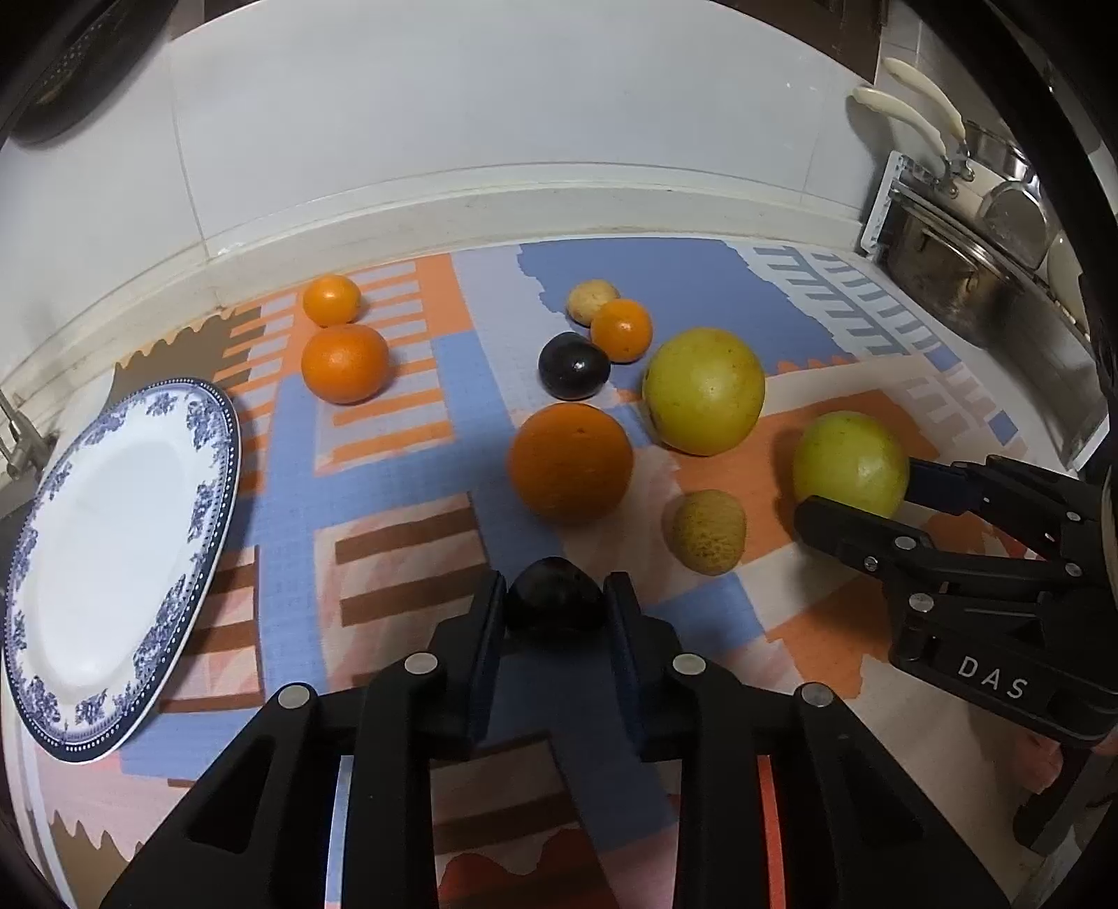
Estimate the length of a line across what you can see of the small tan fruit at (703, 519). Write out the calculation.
Real size ≈ 2.8 cm
Endpoints: (703, 489), (703, 575)
Apparent size = 575 - 489 = 86 px
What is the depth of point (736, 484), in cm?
16.3
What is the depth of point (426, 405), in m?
0.183
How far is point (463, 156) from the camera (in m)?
0.252
